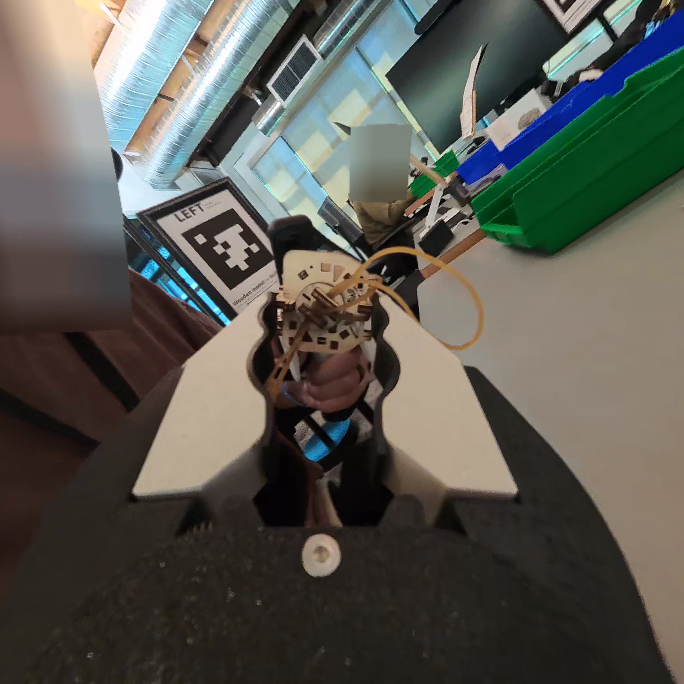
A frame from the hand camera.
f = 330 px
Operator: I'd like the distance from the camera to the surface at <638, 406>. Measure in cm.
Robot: 21.7 cm
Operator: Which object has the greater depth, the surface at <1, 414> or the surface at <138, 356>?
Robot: The surface at <138, 356>
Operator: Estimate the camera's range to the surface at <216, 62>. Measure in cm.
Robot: 281.3 cm
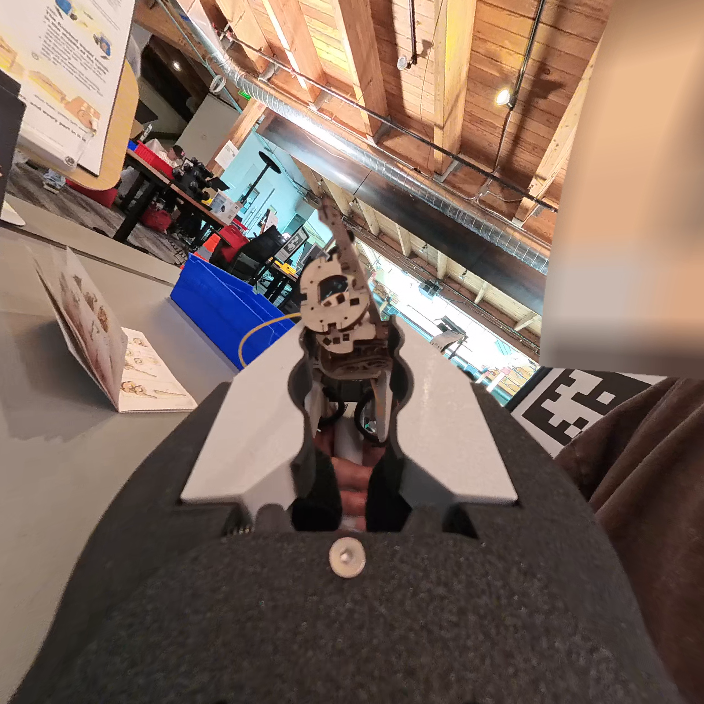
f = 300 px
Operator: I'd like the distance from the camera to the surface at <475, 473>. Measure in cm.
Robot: 6.8 cm
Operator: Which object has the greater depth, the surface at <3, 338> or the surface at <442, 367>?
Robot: The surface at <3, 338>
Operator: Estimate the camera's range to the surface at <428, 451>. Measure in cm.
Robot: 7.2 cm
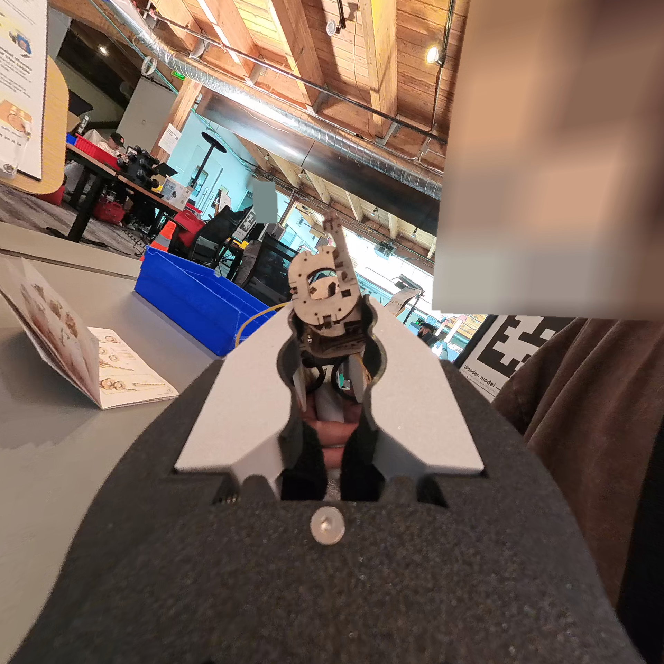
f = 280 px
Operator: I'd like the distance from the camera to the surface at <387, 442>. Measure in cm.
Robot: 6.9 cm
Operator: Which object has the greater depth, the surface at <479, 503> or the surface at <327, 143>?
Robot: The surface at <327, 143>
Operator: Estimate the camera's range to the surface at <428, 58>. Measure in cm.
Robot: 267.8 cm
